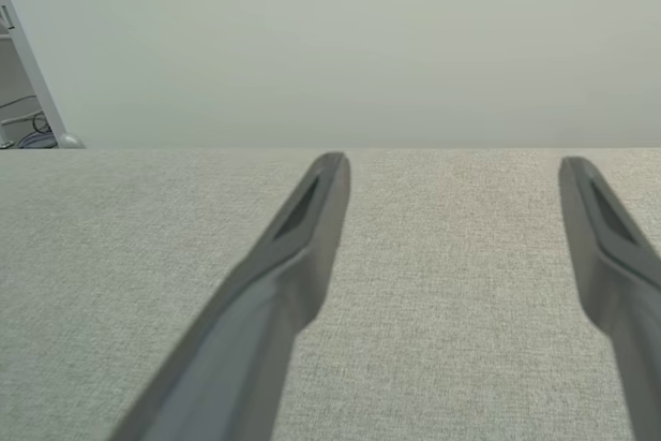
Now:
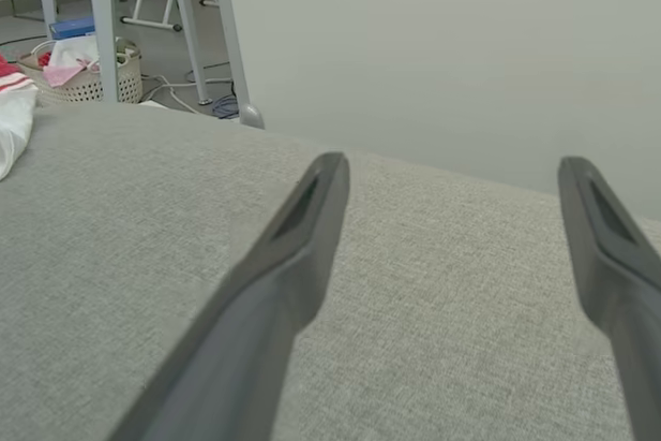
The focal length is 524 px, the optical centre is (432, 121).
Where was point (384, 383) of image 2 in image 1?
[223, 258]
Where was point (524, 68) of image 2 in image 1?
[308, 58]
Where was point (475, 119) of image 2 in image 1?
[280, 105]
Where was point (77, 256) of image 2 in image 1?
out of view
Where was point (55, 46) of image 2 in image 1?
out of view
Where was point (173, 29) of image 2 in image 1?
out of view
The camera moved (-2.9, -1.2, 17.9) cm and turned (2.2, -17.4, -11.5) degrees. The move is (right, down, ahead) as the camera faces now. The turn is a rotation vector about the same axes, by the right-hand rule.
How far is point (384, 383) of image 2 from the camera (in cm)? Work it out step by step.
Same point in image 1: (223, 258)
Lens distortion: small
Without the rotation = (223, 258) rotated by (-2.2, 17.4, 11.5) degrees = (367, 242)
Disparity in y = 242 - 383 = -141 px
Pixels from centre = 242 - 121 = 121 px
Depth = (focal length * move down - pixels from centre * move ahead) / disparity = (524 * (-1.2) - 121 * 17.9) / (-141) = (-628.8 - 2165.9) / (-141) = -2794.7 / (-141) = 19.8 cm
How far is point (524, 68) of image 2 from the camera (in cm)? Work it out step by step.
Same point in image 1: (308, 58)
Lens distortion: small
Without the rotation = (308, 58) rotated by (-2.2, 17.4, 11.5) degrees = (481, 72)
Disparity in x = 481 - 524 = -43 px
Pixels from centre = 481 - 432 = 49 px
Depth = (focal length * move right - pixels from centre * move ahead) / disparity = (524 * (-2.9) - 49 * 17.9) / (-43) = (-1519.6 - 877.1) / (-43) = -2396.7 / (-43) = 55.7 cm
